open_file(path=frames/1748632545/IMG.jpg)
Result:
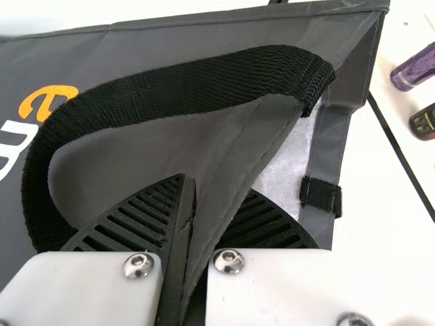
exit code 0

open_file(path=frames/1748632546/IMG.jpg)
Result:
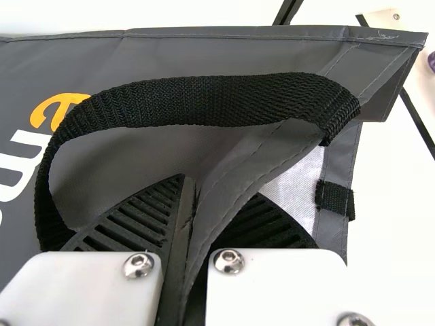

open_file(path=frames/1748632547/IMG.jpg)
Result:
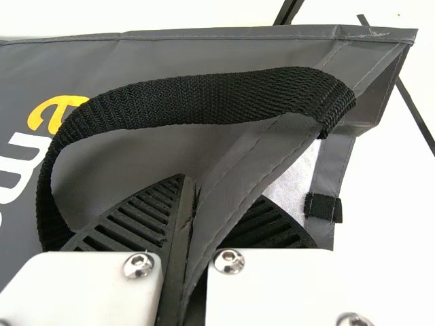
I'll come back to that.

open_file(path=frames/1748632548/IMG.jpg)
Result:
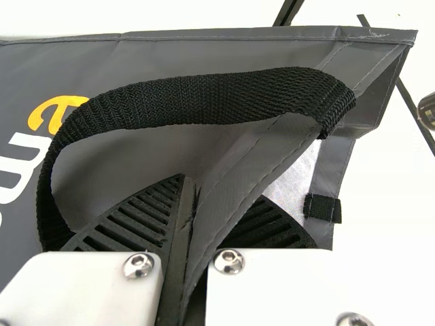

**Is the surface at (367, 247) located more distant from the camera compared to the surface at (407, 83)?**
no

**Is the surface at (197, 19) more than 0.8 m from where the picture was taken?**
no

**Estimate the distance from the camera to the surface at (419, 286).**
Along the camera's viewing axis, the surface at (419, 286) is 0.391 m out.

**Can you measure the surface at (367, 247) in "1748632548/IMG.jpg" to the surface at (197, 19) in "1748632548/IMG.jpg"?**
A string stretched from the surface at (367, 247) in "1748632548/IMG.jpg" to the surface at (197, 19) in "1748632548/IMG.jpg" would measure 0.418 m.

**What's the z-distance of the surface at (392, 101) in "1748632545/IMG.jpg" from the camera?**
Seen from the camera, the surface at (392, 101) in "1748632545/IMG.jpg" lies at a depth of 0.548 m.

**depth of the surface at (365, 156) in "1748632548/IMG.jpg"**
The camera sees the surface at (365, 156) in "1748632548/IMG.jpg" at a depth of 0.435 m.

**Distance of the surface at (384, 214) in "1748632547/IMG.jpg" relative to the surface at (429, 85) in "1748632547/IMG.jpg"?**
The estimated distance from the surface at (384, 214) in "1748632547/IMG.jpg" to the surface at (429, 85) in "1748632547/IMG.jpg" is 0.278 m.

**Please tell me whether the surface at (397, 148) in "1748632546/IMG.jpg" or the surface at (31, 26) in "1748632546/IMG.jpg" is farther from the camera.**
Between the surface at (397, 148) in "1748632546/IMG.jpg" and the surface at (31, 26) in "1748632546/IMG.jpg", the greater distance from the camera belongs to the surface at (397, 148) in "1748632546/IMG.jpg".

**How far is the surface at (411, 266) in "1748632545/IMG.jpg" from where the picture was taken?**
Along the camera's viewing axis, the surface at (411, 266) in "1748632545/IMG.jpg" is 0.446 m out.

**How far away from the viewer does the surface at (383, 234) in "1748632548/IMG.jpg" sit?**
From the lens, the surface at (383, 234) in "1748632548/IMG.jpg" is about 0.404 m away.

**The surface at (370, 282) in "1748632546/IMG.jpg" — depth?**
Relative to the camera, the surface at (370, 282) in "1748632546/IMG.jpg" sits at a depth of 0.381 m.

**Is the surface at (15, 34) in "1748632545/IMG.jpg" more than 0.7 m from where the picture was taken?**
no

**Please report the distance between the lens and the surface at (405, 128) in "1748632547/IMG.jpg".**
Measured from the camera, the surface at (405, 128) in "1748632547/IMG.jpg" is 0.465 m away.

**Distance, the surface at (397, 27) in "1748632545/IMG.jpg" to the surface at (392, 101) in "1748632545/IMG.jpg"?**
From the surface at (397, 27) in "1748632545/IMG.jpg" to the surface at (392, 101) in "1748632545/IMG.jpg" it is 0.217 m.

